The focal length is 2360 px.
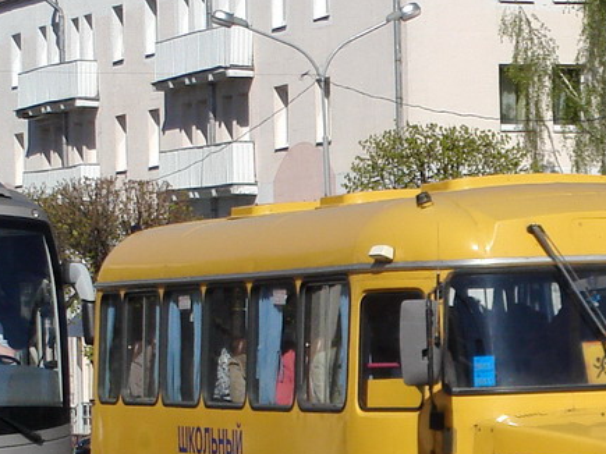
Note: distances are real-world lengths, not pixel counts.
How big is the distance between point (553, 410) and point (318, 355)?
1.68m

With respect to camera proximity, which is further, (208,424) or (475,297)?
(208,424)

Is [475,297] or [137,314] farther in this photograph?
[137,314]

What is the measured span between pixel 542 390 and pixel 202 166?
51771 mm

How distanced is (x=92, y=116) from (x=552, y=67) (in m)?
21.0

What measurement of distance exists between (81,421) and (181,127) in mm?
9055

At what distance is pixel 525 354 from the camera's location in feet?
36.9

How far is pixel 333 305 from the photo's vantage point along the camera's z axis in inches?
483

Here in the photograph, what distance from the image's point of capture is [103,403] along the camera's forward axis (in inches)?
619

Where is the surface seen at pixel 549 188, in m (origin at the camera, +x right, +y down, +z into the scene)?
(1.26, -0.20, 11.99)

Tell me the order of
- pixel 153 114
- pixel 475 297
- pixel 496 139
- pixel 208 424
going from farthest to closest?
1. pixel 153 114
2. pixel 496 139
3. pixel 208 424
4. pixel 475 297

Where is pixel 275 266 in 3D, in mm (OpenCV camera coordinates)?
(-154, 219, 13029)

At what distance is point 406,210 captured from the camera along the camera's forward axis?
1173 centimetres

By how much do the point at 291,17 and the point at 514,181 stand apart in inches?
1852

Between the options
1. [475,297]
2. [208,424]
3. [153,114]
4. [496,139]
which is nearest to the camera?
[475,297]

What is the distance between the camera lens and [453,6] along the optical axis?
54.9 m

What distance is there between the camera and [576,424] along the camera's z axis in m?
10.8

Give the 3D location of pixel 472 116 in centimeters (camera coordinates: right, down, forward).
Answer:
(397, -259, 5501)

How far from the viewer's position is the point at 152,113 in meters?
68.0

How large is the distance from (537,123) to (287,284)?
4238 centimetres

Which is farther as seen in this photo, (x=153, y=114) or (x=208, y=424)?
(x=153, y=114)

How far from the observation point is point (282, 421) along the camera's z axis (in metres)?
12.8

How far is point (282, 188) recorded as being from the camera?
59.8m
